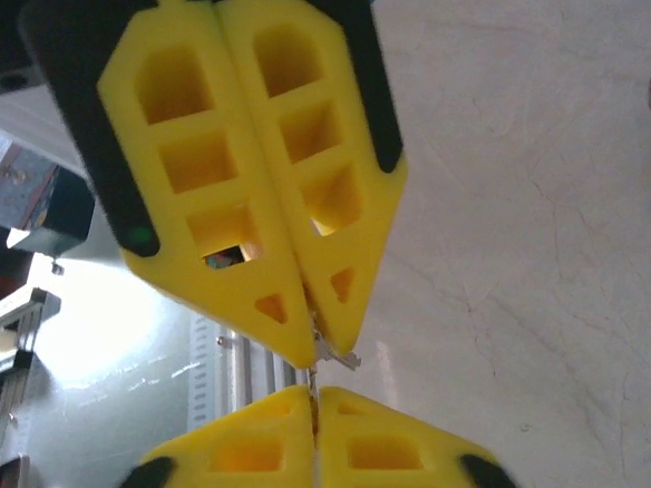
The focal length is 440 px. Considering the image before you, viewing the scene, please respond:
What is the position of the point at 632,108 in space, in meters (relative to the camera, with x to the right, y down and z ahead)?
(0.230, -0.102, 0.335)

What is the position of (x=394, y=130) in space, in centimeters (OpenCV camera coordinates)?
(1.3, -2.1, 8.2)

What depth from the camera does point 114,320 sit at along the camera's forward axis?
0.610 m

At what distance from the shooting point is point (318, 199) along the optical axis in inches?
3.49

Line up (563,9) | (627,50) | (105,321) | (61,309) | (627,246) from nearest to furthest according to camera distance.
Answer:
(627,246), (627,50), (563,9), (105,321), (61,309)

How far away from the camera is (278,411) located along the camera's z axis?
79 mm

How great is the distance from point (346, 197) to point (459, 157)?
34.3 cm

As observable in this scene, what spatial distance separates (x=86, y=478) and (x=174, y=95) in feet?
1.963

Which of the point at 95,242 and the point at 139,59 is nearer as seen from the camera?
the point at 139,59

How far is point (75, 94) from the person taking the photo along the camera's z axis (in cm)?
6.4

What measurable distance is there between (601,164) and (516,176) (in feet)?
0.193

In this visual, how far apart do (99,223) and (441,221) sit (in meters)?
0.617

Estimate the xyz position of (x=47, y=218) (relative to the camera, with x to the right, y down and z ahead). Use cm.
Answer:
(-45.6, -4.1, 69.7)

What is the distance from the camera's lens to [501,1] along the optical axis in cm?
44.4

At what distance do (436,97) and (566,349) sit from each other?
0.267 metres

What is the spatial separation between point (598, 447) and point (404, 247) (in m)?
0.199

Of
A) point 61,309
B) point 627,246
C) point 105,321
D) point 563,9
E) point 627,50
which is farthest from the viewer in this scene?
point 61,309

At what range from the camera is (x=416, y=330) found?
36.0cm

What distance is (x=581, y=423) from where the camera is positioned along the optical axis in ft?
0.911

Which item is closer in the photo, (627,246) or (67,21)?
(67,21)

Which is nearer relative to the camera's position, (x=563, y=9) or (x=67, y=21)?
(x=67, y=21)

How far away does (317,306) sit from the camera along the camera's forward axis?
80 mm

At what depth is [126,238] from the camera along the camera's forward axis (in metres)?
0.068
